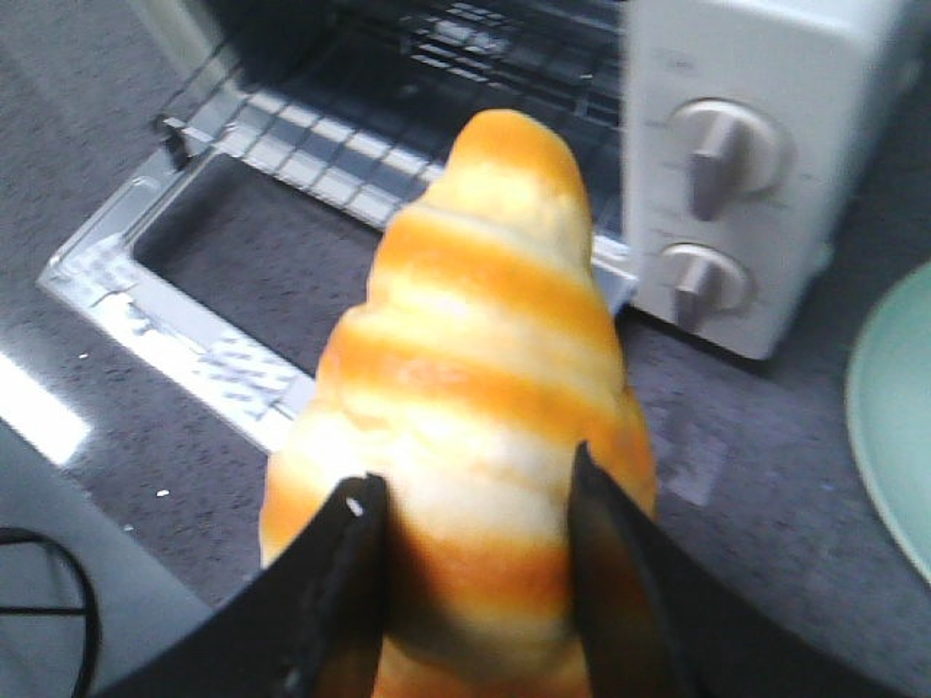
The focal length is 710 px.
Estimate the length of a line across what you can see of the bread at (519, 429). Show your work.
Real size ≈ 6.9 cm
Endpoints: (320, 361), (655, 477)
Size in pixels = √((655 - 320)² + (477 - 361)²) = 355 px
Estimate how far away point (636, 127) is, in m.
0.243
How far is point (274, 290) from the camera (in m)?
0.416
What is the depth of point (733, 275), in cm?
27.5
